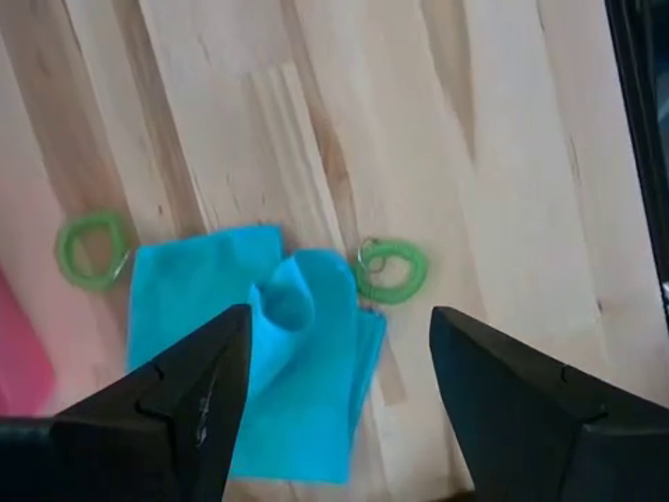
Input: Which way should I jog the tool to line it up with the teal cloth at [208, 272], left or right?
Output: Left
Input: What's the depth of the teal cloth at [208, 272] in this frame? A rough figure will do.
Output: 0.30m
